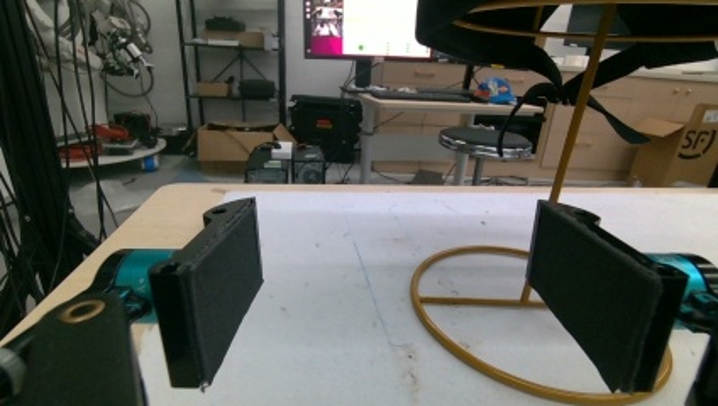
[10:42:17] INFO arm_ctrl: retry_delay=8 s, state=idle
At what distance from the camera does the surface at (383, 43) appear? A rough figure will do.
Answer:
Around 6ft.
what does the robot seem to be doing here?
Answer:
it seems to be handling a black fabric item on a gold wire stand.
delta depth the surface at (381, 242) vs the surface at (644, 283)? A rough figure will do.
Answer:
Around 1ft.
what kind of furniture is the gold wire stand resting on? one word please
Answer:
table
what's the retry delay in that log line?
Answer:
8 s
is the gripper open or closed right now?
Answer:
it's open, with a wide gap between the two jaws.
What is the depth value of the surface at (646, 83)? A rough figure will do.
Answer:
Around 9ft.
